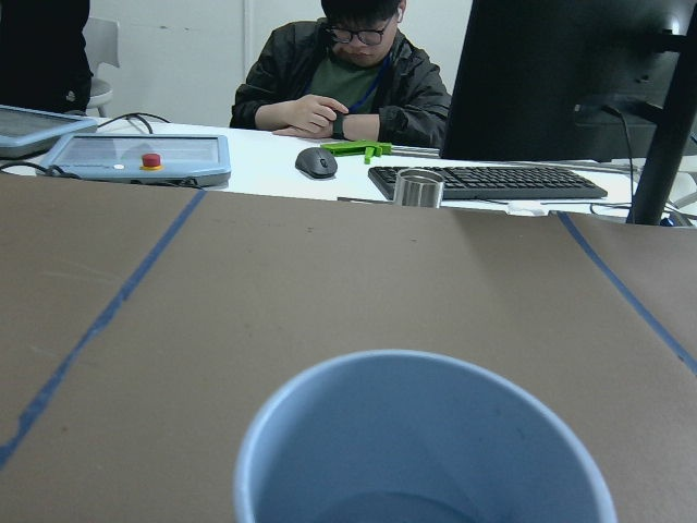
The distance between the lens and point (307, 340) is 34 centimeters.
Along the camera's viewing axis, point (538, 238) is 52 centimeters out.
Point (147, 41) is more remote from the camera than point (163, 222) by 174 centimeters.
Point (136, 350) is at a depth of 31 centimeters.
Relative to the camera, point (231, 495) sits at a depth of 23 centimeters.
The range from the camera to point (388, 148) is 109 centimeters.
